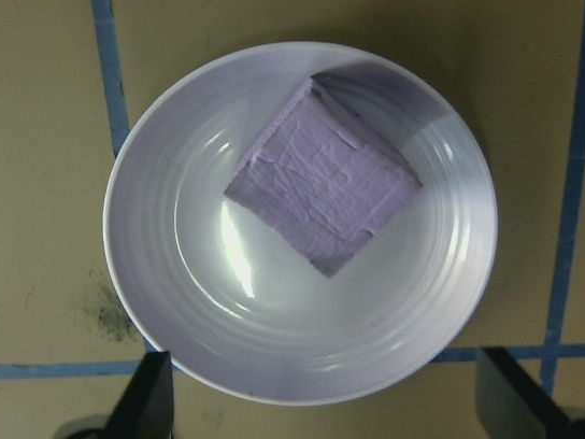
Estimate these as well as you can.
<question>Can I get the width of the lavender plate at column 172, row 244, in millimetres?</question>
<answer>197 millimetres</answer>
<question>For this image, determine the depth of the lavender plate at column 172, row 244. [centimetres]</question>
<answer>27.5 centimetres</answer>
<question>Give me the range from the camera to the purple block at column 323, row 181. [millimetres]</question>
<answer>214 millimetres</answer>
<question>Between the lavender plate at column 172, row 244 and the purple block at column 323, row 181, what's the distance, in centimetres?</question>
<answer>10.5 centimetres</answer>
